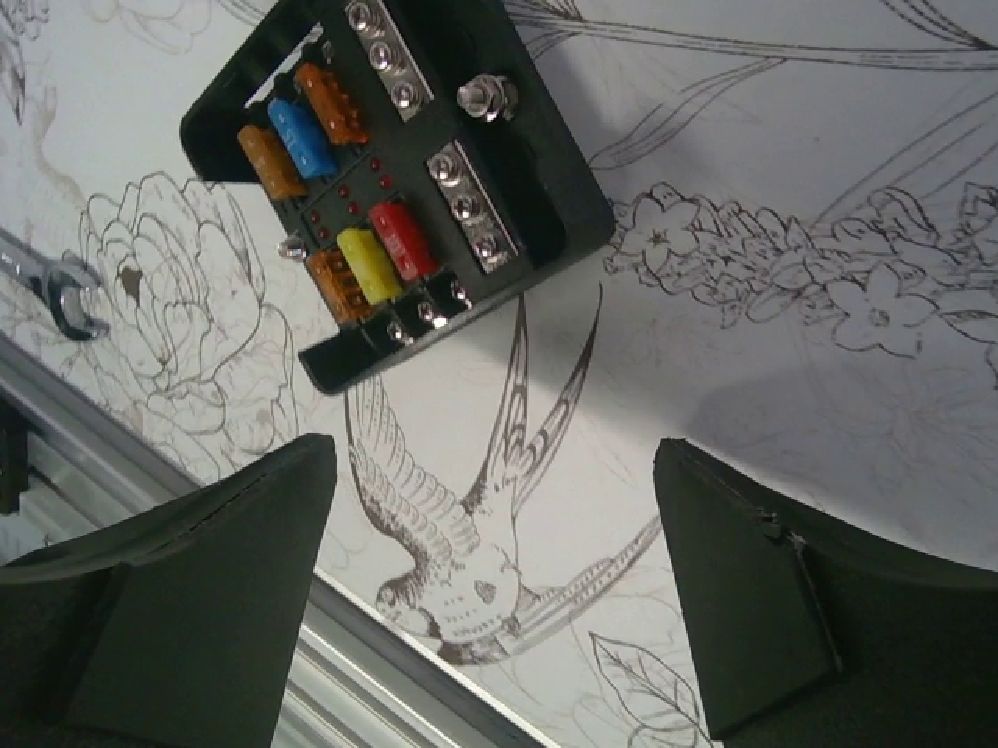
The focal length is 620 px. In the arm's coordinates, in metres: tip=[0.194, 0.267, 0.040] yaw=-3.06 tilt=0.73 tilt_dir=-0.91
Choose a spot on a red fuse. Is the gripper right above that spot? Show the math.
Red fuse: pixel (393, 222)
Where the gripper would land: (538, 408)
Error right in the image ≈ -0.023 m
Error up in the image ≈ 0.054 m
Image right, in the arm's axes = (cos(yaw), sin(yaw)) = (cos(-3.06), sin(-3.06)) = (-0.997, -0.082)
Image up, in the arm's axes = (-sin(yaw), cos(yaw)) = (0.082, -0.997)
Move = error right · image right + error up · image up = -0.023 · (-0.997, -0.082) + 0.054 · (0.082, -0.997) = (0.027, -0.052) m
Target = tip + move = (0.194, 0.267) + (0.027, -0.052) = (0.221, 0.215) m
Length of the move = √(0.027² + (-0.052)²) = 0.059 m
Lined up (within 0.02 m)? 0.059 ≥ 0.02, so no
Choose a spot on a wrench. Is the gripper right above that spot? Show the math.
Wrench: pixel (64, 284)
Where the gripper would land: (538, 408)
Error right in the image ≈ -0.217 m
Error up in the image ≈ 0.026 m
Image right, in the arm's axes = (cos(yaw), sin(yaw)) = (cos(-3.06), sin(-3.06)) = (-0.997, -0.082)
Image up, in the arm's axes = (-sin(yaw), cos(yaw)) = (0.082, -0.997)
Move = error right · image right + error up · image up = -0.217 · (-0.997, -0.082) + 0.026 · (0.082, -0.997) = (0.218, -0.008) m
Target = tip + move = (0.194, 0.267) + (0.218, -0.008) = (0.412, 0.259) m
Length of the move = √(0.218² + (-0.008)²) = 0.218 m
Lined up (within 0.02 m)? 0.218 ≥ 0.02, so no
